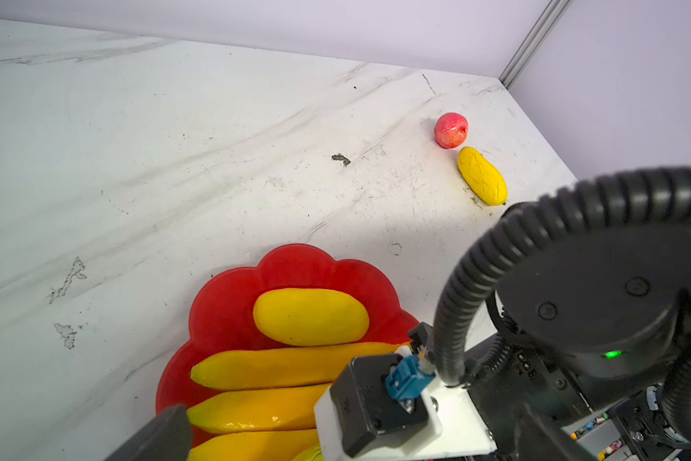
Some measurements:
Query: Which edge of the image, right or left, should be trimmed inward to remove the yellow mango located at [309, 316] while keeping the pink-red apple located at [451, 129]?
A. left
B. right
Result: A
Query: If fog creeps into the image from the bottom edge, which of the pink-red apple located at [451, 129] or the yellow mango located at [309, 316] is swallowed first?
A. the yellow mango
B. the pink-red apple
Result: A
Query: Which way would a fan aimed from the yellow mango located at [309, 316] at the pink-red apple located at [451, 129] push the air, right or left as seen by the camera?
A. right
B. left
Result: A
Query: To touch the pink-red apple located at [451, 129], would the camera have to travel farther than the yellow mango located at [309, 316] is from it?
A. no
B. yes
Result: B
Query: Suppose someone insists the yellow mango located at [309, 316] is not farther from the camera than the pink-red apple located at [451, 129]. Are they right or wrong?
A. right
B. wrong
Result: A
